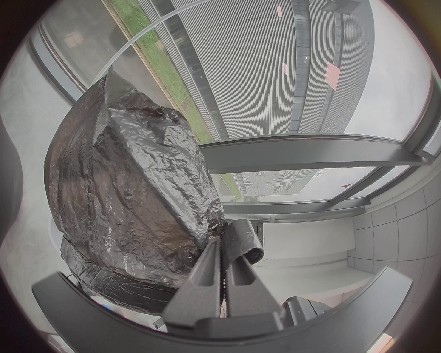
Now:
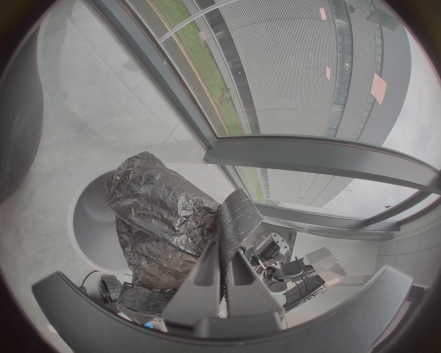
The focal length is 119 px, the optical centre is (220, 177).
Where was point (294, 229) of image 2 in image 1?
[260, 221]
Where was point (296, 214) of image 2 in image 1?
[258, 207]
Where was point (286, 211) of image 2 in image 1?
[248, 206]
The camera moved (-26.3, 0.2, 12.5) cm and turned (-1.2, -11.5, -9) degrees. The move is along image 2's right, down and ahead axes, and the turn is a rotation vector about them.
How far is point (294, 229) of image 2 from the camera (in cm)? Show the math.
Same point in image 1: (260, 221)
Lens distortion: too large to triangulate
Depth by eye ≈ 175.1 cm
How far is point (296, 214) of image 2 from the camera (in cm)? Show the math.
Same point in image 1: (258, 207)
Lens distortion: too large to triangulate
Depth by eye ≈ 157.6 cm
